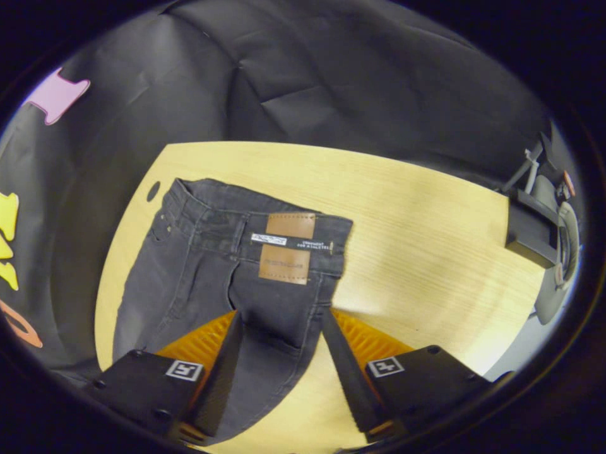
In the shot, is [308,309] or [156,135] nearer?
[308,309]

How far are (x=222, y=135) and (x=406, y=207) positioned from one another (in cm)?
62.1

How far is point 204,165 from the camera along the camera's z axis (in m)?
0.286

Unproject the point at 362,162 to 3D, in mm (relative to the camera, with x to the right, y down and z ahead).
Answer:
(59, -71, 185)

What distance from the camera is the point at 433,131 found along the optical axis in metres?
0.654

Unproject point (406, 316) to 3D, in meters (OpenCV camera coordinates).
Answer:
(0.080, 0.074, 0.126)

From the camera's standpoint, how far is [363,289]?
0.146 m

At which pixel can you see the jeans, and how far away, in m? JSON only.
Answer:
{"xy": [266, 309], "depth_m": 0.162}

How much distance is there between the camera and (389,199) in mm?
164

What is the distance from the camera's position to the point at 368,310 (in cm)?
13.9

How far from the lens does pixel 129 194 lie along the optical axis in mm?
403

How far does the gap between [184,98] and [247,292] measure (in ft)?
2.031

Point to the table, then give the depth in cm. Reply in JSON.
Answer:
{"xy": [430, 251], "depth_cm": 13.7}

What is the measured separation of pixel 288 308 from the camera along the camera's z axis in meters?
0.157

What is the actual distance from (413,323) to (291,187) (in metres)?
0.178

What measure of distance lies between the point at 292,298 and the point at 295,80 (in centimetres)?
78.8

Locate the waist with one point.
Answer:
[254,221]

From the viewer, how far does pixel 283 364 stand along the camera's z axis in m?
0.133

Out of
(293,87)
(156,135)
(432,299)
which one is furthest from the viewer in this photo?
(293,87)
